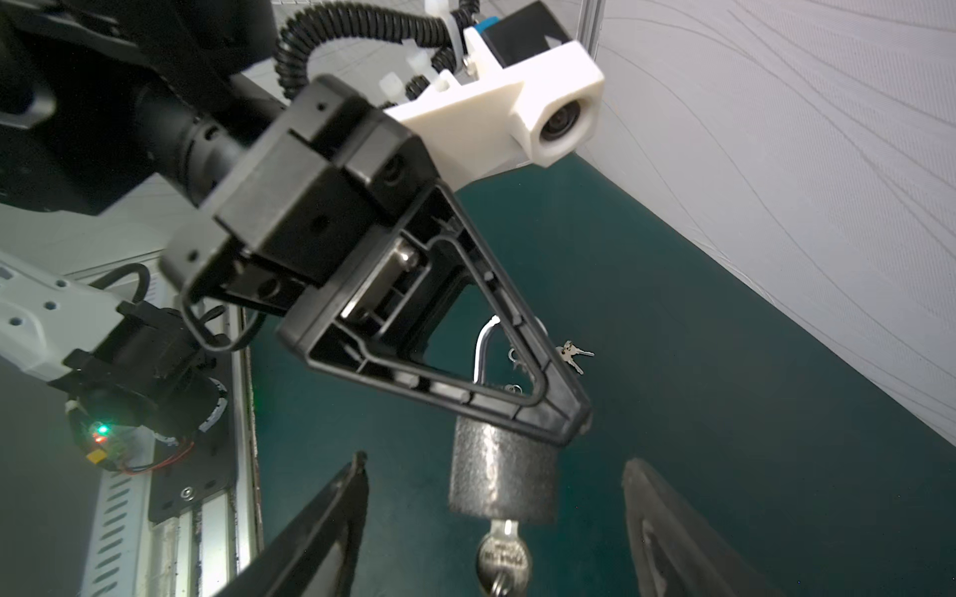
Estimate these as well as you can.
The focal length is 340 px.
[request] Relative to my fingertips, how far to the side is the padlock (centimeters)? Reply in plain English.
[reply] 0.4 cm to the right to line up with the padlock.
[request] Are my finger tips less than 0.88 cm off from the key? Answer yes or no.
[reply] No
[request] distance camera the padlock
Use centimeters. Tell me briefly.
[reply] Somewhere near 9.4 cm.
